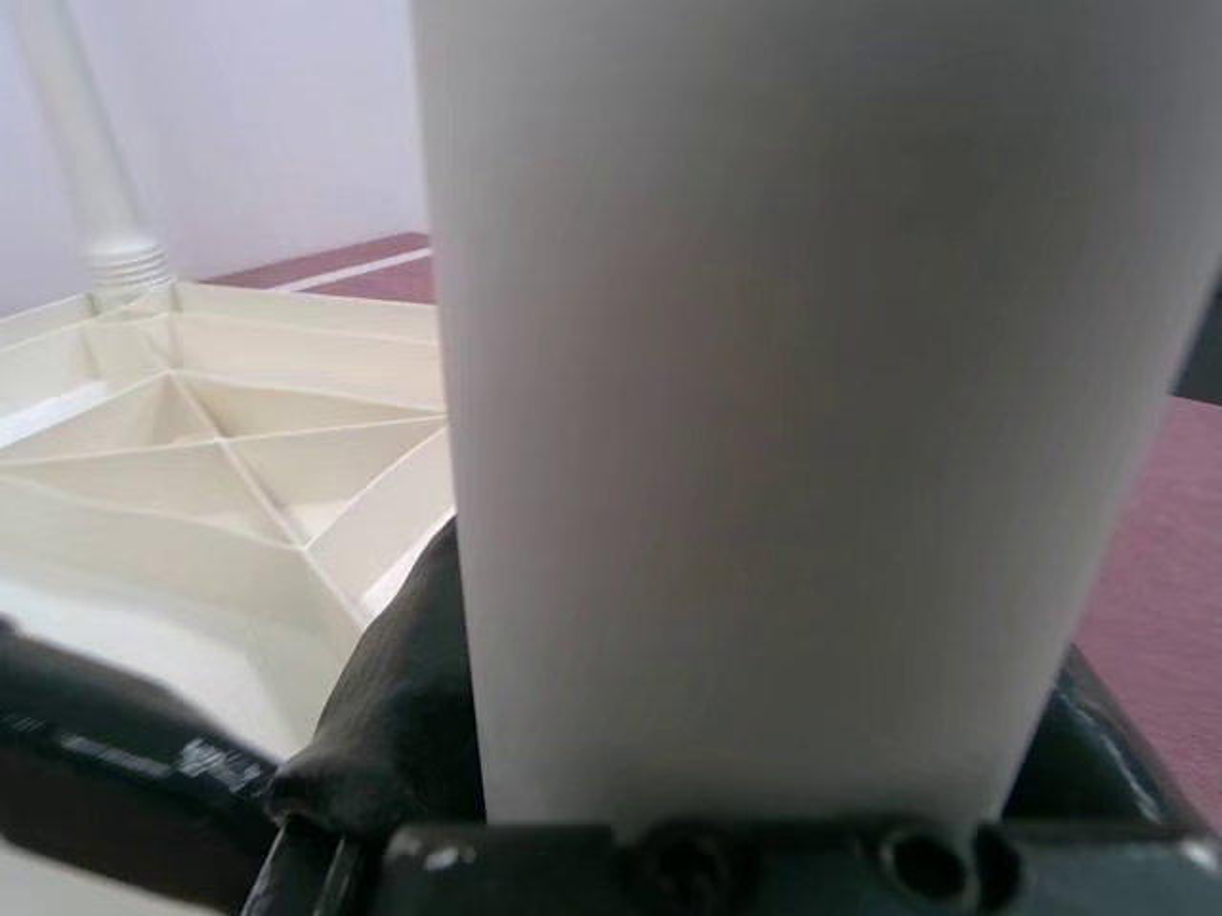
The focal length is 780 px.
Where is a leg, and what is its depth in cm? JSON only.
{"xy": [766, 380], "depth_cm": 5.0}
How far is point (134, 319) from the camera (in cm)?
44.2
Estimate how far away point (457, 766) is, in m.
0.068
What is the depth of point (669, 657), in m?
0.060
